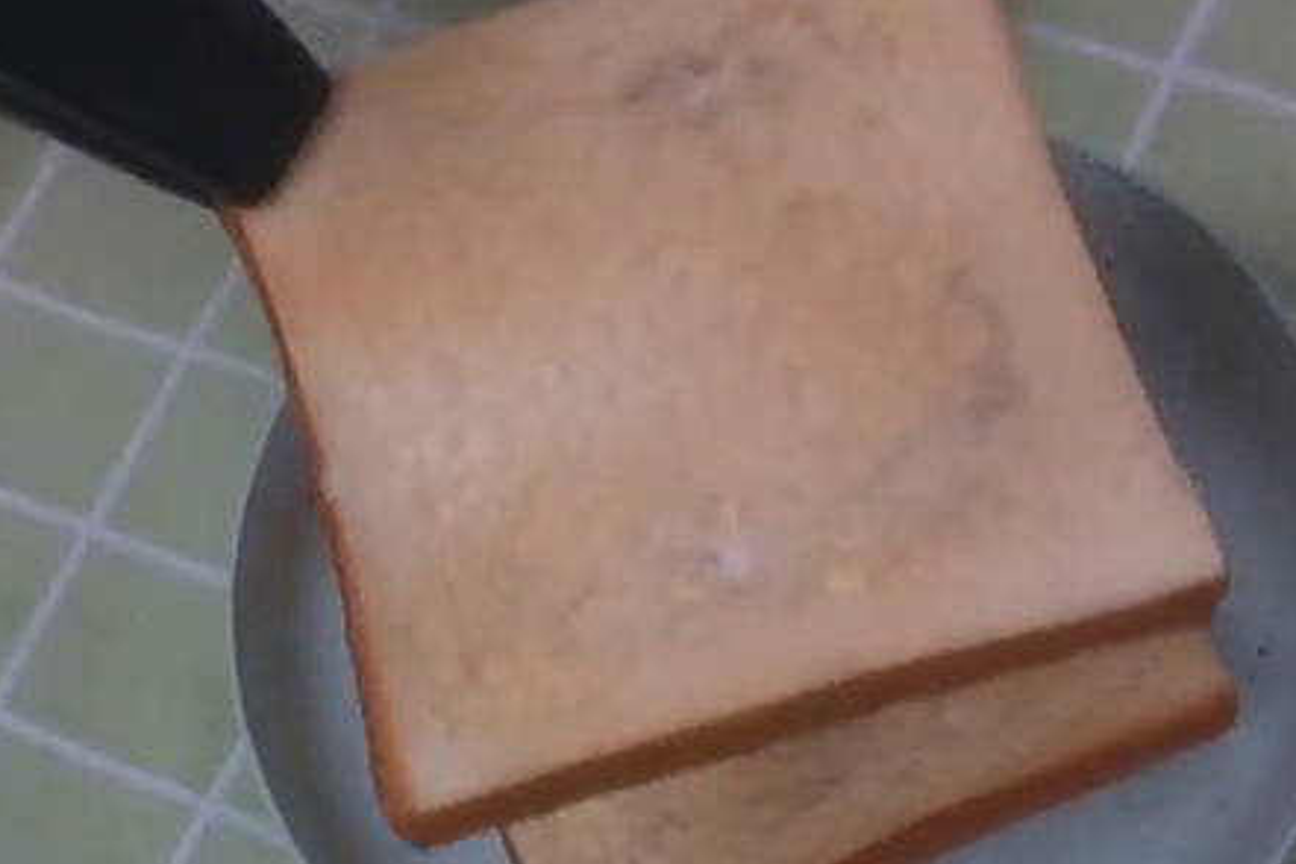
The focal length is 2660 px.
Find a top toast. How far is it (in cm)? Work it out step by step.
Position in the image: (721, 398)
Opposite edges: (314, 459), (1076, 235)
Size in pixels = sqrt((1076 - 314)**2 + (459 - 235)**2) = 794 px
True size ~ 11.2 cm
Distance = focal length * true size / size in pixels = 2660 * 11.2 / 794 = 37.5 cm
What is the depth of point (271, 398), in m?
0.497
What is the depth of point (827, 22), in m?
0.388
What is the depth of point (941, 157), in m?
0.381
